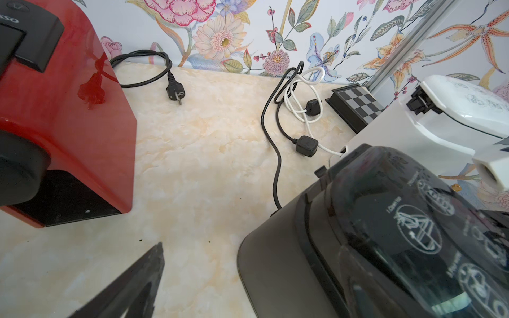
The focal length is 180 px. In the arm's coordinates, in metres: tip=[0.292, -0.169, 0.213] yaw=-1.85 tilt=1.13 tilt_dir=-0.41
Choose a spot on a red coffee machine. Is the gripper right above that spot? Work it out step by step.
Red coffee machine: at (67, 120)
Where the gripper would land: (212, 280)
Gap right in the image ≈ -0.154 m
Gap up in the image ≈ 0.099 m
Image right, in the arm's axes = (cos(yaw), sin(yaw)) = (cos(-1.85), sin(-1.85)) = (-0.276, -0.961)
Image up, in the arm's axes = (-sin(yaw), cos(yaw)) = (0.961, -0.276)
Move = gap right × image right + gap up × image up = -0.154 × (-0.276, -0.961) + 0.099 × (0.961, -0.276) = (0.138, 0.121) m
Goal = tip + move = (0.292, -0.169) + (0.138, 0.121) = (0.430, -0.048) m
Length of the move = √(0.138² + 0.121²) = 0.184 m
Lined up (within 0.02 m)? 0.184 ≥ 0.02, so no
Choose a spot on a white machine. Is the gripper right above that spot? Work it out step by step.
White machine: at (448, 125)
Where the gripper would land: (212, 280)
Gap right in the image ≈ 0.274 m
Gap up in the image ≈ 0.160 m
Image right, in the arm's axes = (cos(yaw), sin(yaw)) = (cos(-1.85), sin(-1.85)) = (-0.276, -0.961)
Image up, in the arm's axes = (-sin(yaw), cos(yaw)) = (0.961, -0.276)
Move = gap right × image right + gap up × image up = 0.274 × (-0.276, -0.961) + 0.160 × (0.961, -0.276) = (0.078, -0.307) m
Goal = tip + move = (0.292, -0.169) + (0.078, -0.307) = (0.370, -0.476) m
Length of the move = √(0.078² + (-0.307)²) = 0.317 m
Lined up (within 0.02 m)? 0.317 ≥ 0.02, so no
